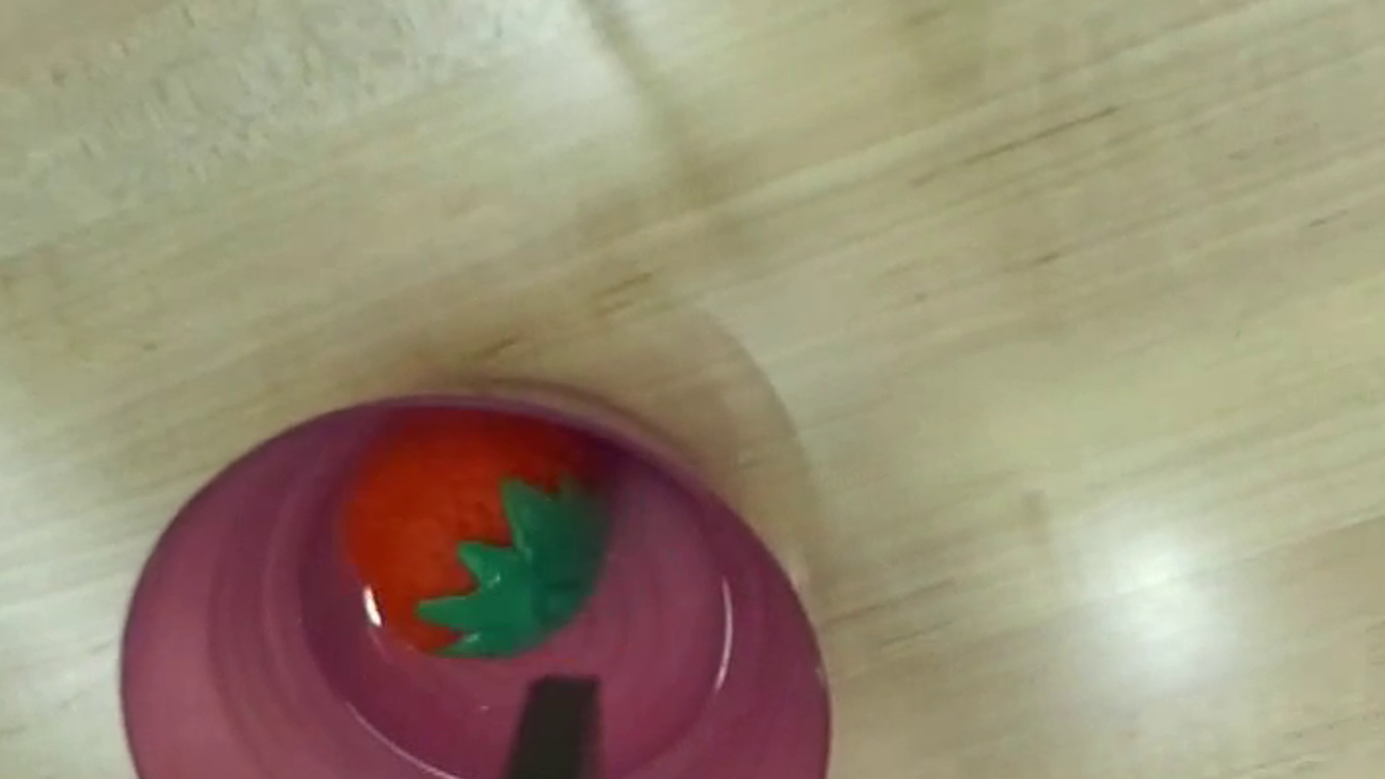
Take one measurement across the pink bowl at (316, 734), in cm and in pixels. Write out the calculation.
Real size ≈ 12.0 cm
Opposite edges: (125, 640), (826, 691)
Size in pixels = √((826 - 125)² + (691 - 640)²) = 703 px
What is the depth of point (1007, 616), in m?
0.282
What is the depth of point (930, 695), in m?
0.291
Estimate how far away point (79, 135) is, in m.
0.245
